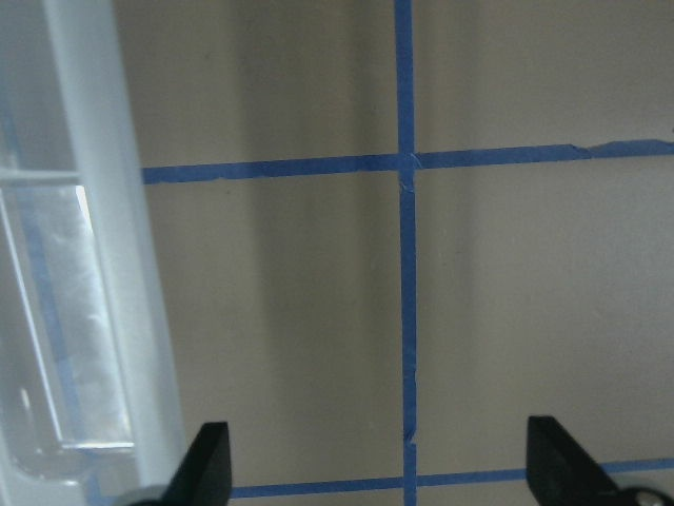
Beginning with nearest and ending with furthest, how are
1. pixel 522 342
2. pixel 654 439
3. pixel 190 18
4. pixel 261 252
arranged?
1. pixel 190 18
2. pixel 261 252
3. pixel 522 342
4. pixel 654 439

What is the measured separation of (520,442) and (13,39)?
0.424 m

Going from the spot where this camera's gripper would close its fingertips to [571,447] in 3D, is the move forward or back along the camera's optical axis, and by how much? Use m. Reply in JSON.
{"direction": "back", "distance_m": 0.037}

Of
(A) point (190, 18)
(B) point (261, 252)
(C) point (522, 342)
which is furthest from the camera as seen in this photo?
(C) point (522, 342)

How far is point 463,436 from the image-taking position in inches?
14.24

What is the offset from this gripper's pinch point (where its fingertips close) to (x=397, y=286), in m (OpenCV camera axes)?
(0.027, -0.036, 0.166)

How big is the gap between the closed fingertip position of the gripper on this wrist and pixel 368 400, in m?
0.196

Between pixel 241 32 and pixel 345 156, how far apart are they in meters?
0.092

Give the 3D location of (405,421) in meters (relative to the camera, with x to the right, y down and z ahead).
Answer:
(0.049, 0.122, 0.356)

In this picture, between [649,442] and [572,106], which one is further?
[649,442]

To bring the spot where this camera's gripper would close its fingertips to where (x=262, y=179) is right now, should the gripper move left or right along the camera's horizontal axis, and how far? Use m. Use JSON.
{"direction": "left", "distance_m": 0.059}

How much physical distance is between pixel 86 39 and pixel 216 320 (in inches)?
7.31

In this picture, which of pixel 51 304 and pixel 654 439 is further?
pixel 654 439

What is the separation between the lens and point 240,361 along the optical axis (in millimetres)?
339

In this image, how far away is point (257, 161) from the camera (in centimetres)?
30.1

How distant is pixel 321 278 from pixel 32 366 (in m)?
0.209

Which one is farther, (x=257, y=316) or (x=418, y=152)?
(x=257, y=316)

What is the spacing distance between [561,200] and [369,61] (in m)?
0.150

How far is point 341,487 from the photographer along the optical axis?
1.219ft

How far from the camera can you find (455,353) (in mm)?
342

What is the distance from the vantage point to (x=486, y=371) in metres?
0.347

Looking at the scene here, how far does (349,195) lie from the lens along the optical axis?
308 millimetres

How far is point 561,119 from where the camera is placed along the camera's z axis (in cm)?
29.8

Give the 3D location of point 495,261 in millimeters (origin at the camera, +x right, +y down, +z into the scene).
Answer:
(103, 6, 323)

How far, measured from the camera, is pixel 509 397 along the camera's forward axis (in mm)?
353

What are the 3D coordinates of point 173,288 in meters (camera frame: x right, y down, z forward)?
(-0.109, 0.023, 0.323)

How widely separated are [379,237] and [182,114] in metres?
0.142
